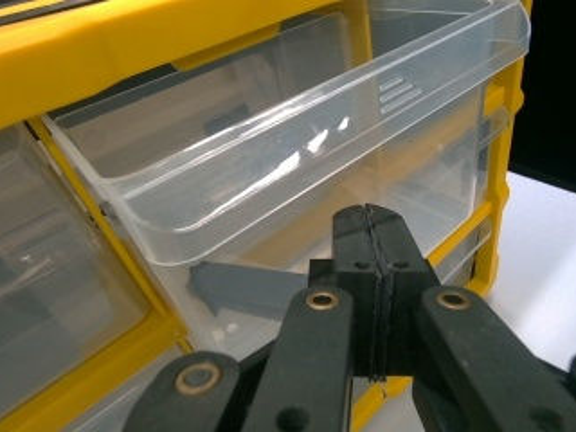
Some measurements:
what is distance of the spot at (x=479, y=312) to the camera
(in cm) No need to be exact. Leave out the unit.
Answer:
7
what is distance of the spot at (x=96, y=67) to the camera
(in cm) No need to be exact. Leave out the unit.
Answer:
10
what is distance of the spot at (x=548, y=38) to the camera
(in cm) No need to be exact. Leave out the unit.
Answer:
96
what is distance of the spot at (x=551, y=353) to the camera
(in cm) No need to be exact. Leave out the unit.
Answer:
31
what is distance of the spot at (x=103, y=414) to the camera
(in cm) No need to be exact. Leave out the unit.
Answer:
15
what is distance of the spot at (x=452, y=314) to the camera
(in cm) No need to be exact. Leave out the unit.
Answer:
7
